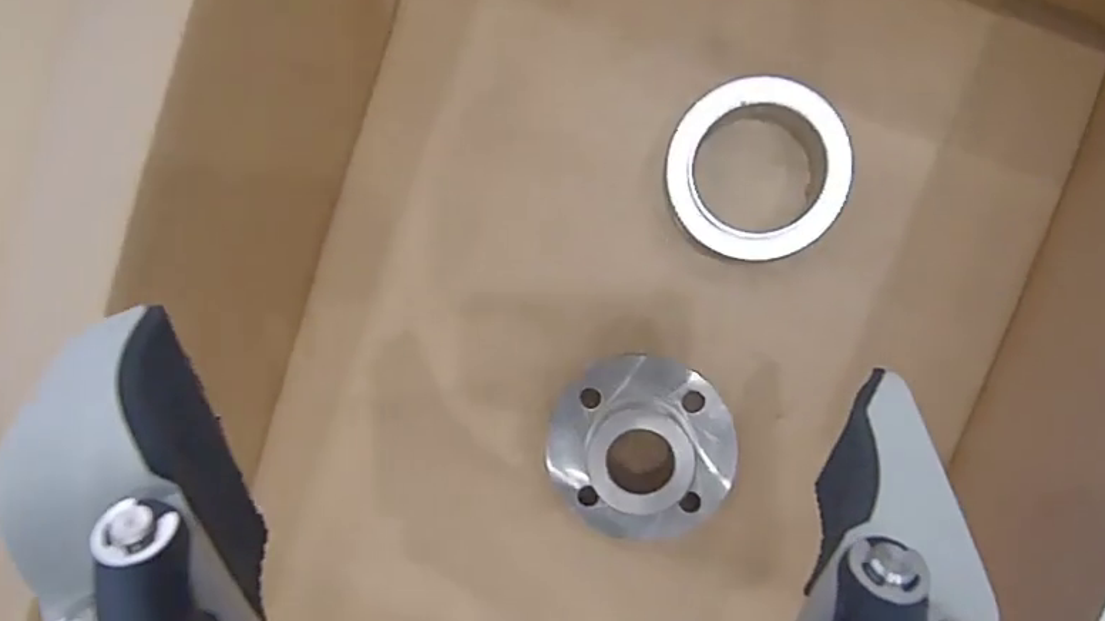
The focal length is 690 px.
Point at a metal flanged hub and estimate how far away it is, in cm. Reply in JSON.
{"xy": [644, 436], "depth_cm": 20.6}
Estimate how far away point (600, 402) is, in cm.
20.6
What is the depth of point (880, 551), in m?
0.080
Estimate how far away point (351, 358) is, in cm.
22.1
